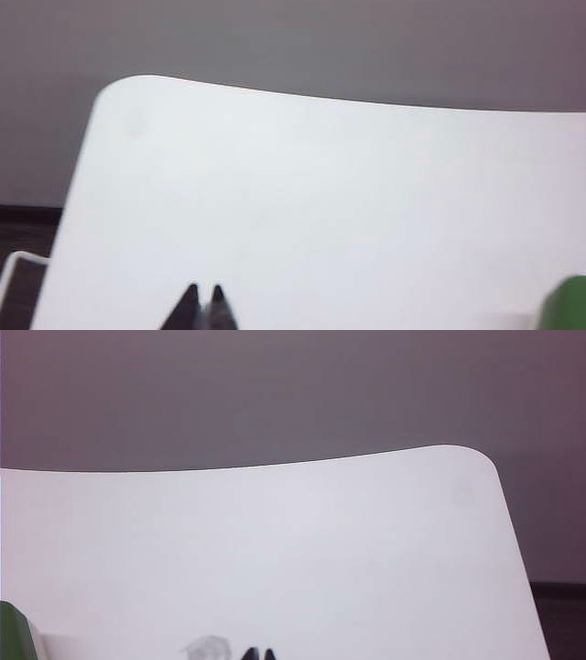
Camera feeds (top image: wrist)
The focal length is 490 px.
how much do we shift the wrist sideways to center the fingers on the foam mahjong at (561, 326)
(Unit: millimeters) 181 to the right
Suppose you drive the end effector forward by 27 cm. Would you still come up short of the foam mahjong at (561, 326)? no
